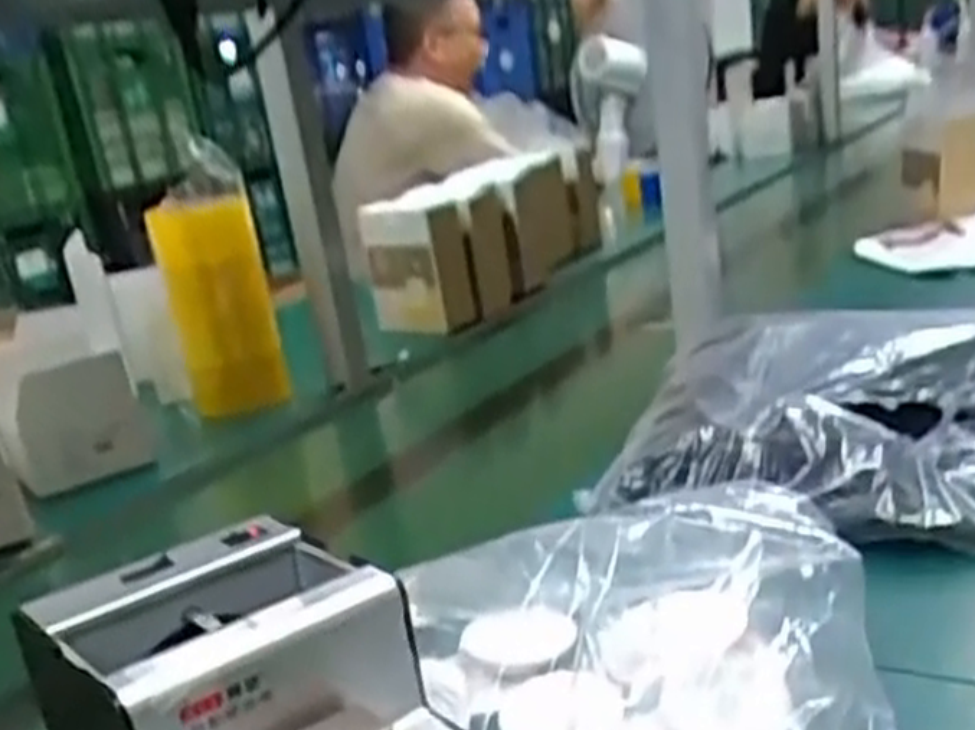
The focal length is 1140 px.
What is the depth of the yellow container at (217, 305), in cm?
122.3
